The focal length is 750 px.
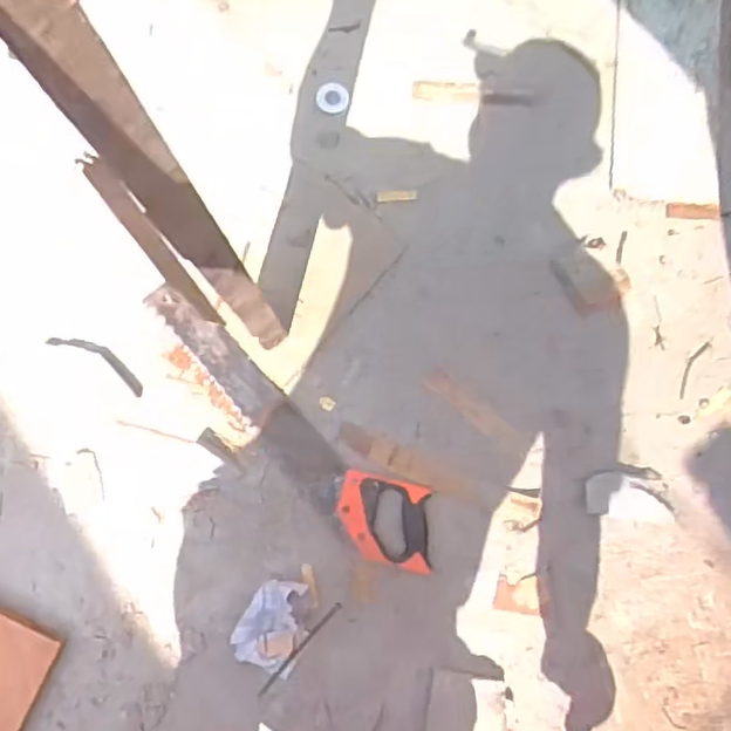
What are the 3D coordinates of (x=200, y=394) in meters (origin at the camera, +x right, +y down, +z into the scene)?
(-0.242, 0.042, 1.106)

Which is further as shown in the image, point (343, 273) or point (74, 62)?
point (343, 273)

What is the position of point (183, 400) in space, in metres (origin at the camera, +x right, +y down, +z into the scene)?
(-0.268, 0.051, 1.106)

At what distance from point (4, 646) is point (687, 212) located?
3.835ft

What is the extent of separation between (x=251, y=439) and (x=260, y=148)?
0.47 metres

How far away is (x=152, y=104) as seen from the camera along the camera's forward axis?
1.22m

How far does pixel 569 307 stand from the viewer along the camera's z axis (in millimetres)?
1103

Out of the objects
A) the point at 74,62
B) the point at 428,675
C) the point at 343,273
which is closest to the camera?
the point at 74,62

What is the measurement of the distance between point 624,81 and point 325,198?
0.53 metres

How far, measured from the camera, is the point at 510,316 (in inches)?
43.74

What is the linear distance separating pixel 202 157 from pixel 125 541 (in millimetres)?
596

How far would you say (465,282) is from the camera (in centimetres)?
112.7

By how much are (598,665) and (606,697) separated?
0.137ft

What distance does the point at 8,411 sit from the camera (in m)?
1.11

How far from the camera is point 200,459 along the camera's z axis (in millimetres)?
1088

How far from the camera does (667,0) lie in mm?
1215

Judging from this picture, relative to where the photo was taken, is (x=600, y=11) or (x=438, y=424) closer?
(x=438, y=424)

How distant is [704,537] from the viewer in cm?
105.3

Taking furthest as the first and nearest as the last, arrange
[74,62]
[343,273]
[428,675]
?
[343,273] → [428,675] → [74,62]

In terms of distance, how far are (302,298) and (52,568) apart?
52.7 centimetres

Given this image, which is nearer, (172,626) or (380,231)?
(172,626)

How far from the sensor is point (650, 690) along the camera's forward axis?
1.02m

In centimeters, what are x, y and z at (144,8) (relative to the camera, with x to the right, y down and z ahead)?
(-36.3, -58.7, 123.6)
